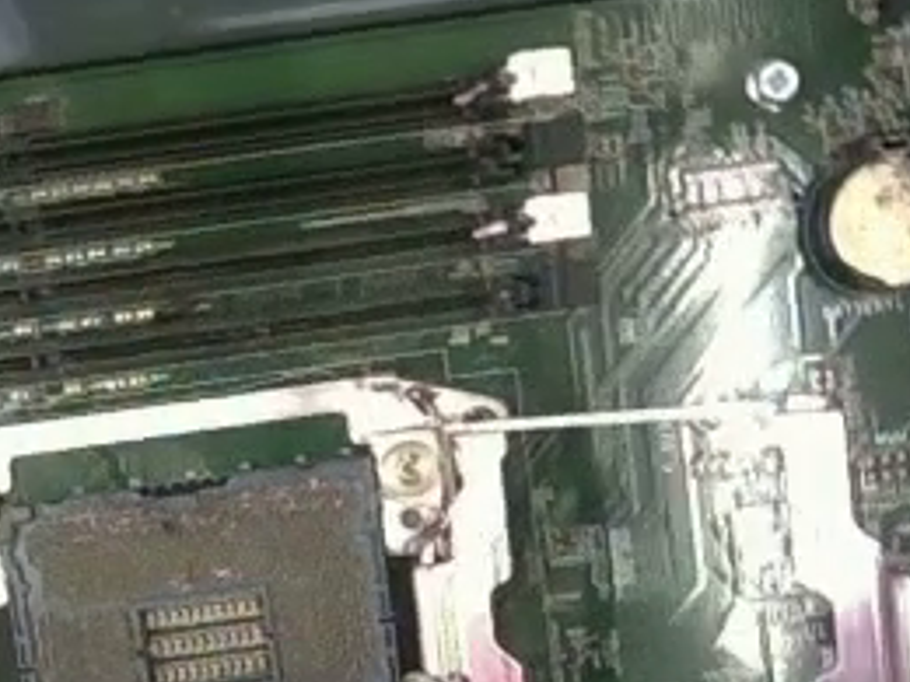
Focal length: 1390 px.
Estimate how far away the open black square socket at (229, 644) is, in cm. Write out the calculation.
True span ≈ 5.8 cm
Endpoints: (23, 671), (391, 623)
Span in pixels = √((391 − 23)² + (671 − 623)²) = 371 px
Distance = focal length × true span / span in pixels = 1390 × 5.8 / 371 = 21.7 cm
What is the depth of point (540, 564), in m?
0.222
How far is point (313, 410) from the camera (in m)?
0.218
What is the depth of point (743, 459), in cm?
22.1
